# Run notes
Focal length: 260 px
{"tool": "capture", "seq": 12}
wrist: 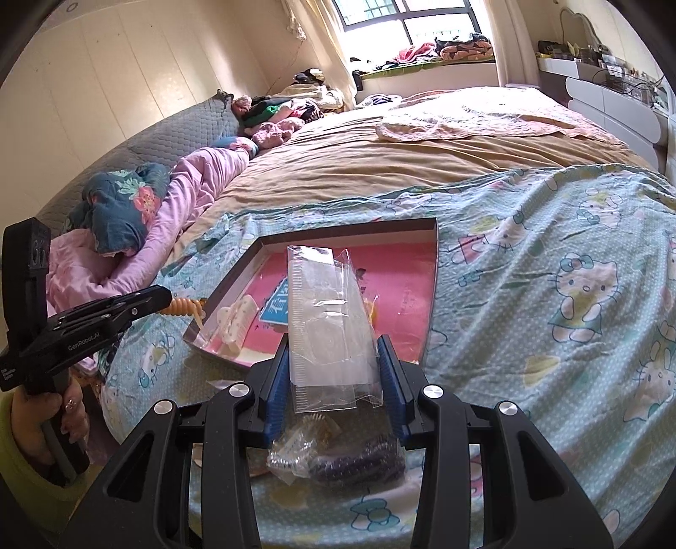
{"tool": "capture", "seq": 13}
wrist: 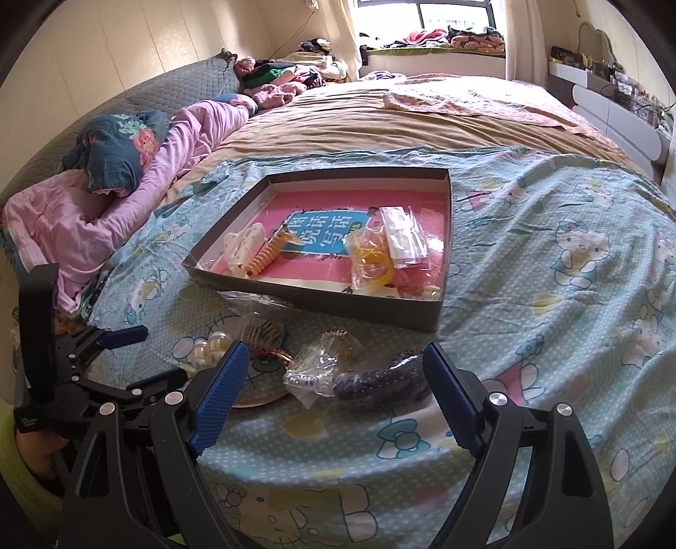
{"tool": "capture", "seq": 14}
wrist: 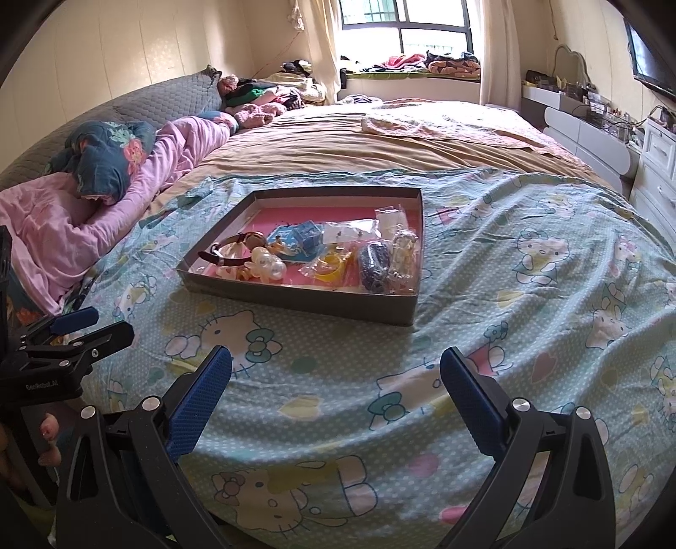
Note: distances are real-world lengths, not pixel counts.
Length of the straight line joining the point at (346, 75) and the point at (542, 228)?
Around 281.3 centimeters
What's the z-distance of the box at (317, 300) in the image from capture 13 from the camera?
Around 22.4 centimeters
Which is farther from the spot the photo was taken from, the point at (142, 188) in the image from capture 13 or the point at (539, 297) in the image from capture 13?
The point at (142, 188) in the image from capture 13
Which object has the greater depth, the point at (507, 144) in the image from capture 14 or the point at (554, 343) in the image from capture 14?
The point at (507, 144) in the image from capture 14
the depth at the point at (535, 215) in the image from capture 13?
Around 24.3 centimeters
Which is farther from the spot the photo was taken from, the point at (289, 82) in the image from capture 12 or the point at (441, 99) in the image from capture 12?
The point at (289, 82) in the image from capture 12
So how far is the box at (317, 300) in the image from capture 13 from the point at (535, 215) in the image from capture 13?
Around 28.1 centimeters
